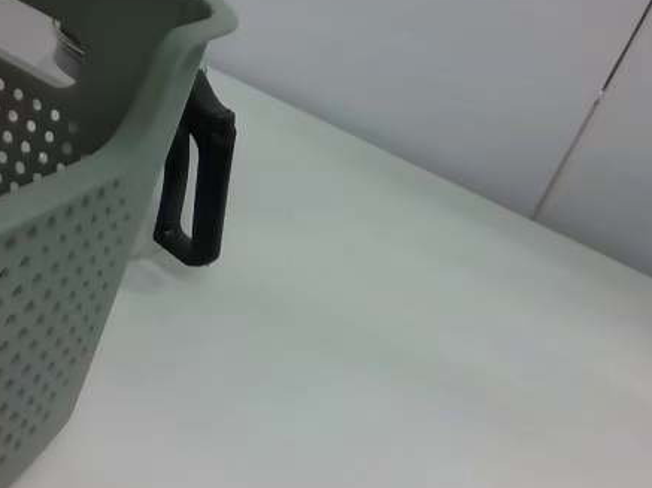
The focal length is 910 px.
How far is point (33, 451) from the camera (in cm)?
35.6
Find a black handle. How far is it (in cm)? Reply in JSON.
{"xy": [209, 120], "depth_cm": 49.1}
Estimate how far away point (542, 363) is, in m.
0.61
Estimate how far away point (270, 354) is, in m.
0.51
